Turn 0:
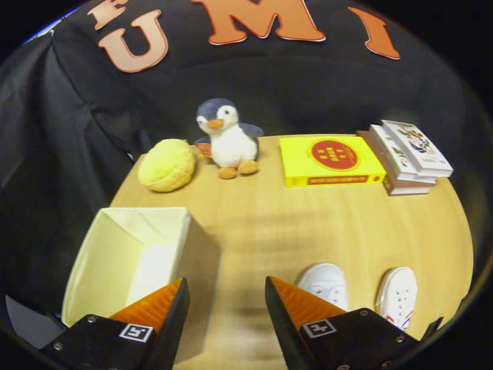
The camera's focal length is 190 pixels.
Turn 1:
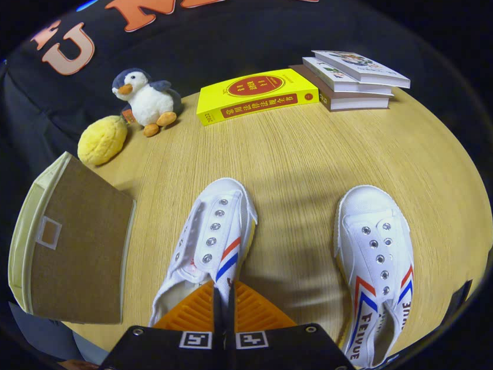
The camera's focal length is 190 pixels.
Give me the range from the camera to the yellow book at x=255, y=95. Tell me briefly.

0.373 metres from the camera.

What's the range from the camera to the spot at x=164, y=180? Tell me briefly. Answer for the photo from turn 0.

0.460 metres, roughly.

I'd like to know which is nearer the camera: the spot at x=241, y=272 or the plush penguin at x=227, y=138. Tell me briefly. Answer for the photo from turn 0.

The spot at x=241, y=272 is closest.

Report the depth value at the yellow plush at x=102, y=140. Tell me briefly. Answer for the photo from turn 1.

0.397 metres.

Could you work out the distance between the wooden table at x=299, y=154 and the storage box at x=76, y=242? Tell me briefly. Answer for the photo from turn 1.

They're about 0.360 metres apart.

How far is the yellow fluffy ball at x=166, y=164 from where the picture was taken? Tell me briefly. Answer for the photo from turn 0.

Roughly 0.450 metres from the viewpoint.

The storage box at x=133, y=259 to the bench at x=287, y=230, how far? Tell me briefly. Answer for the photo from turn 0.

It's about 0.335 metres.

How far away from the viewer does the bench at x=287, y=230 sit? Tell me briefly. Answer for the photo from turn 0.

Approximately 0.377 metres.

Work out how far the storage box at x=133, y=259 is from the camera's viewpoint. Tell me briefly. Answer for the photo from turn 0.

0.326 metres from the camera.

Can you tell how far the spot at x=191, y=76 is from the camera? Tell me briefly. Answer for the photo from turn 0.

Roughly 0.573 metres.

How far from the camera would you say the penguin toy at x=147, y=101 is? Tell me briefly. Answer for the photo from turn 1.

It's 0.399 metres away.

